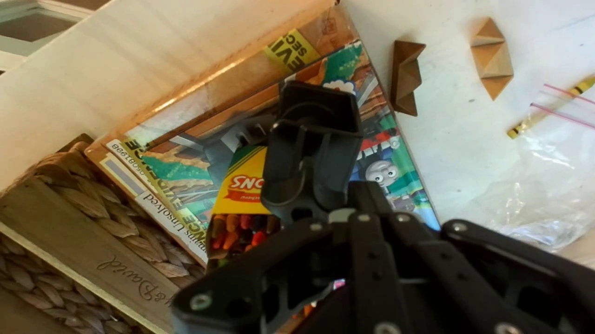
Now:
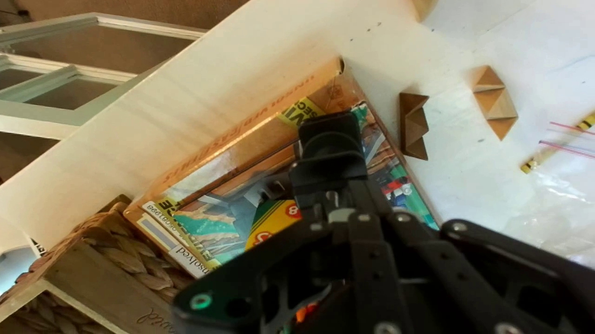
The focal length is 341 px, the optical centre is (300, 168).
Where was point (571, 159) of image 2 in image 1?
[560, 124]
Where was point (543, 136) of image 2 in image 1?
[535, 99]
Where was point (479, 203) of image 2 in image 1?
[462, 167]
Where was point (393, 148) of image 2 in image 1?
[384, 96]
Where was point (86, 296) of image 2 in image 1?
[39, 237]
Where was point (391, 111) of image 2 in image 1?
[383, 60]
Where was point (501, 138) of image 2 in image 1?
[493, 98]
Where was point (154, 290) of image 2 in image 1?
[117, 237]
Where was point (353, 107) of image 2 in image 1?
[347, 45]
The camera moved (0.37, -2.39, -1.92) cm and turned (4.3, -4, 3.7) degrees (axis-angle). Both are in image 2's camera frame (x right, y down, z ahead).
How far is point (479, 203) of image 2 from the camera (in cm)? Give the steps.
Same point in image 1: (462, 167)
Lens distortion: small
Corrected for the turn = (462, 167) rotated by (-4.3, 4, -3.7) degrees = (493, 181)
Disparity in y = 181 - 203 = -22 px
Pixels from centre = 181 - 168 = 13 px
Depth = (focal length · move down - pixels from centre · move ahead) / disparity = (341 · (-2.39) - 13 · (-1.92)) / (-22) = (-814.99 - (-24.96)) / (-22) = -790.03 / (-22) = 35.9 cm
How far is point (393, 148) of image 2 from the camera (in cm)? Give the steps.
Same point in image 1: (384, 96)
Lens distortion: small
Corrected for the turn = (384, 96) rotated by (-4.3, 4, -3.7) degrees = (404, 115)
Disparity in y = 115 - 148 = -33 px
Pixels from centre = 115 - 168 = -53 px
Depth = (focal length · move down - pixels from centre · move ahead) / disparity = (341 · (-2.39) - (-53) · (-1.92)) / (-33) = (-814.99 - 101.76) / (-33) = -916.75 / (-33) = 27.8 cm
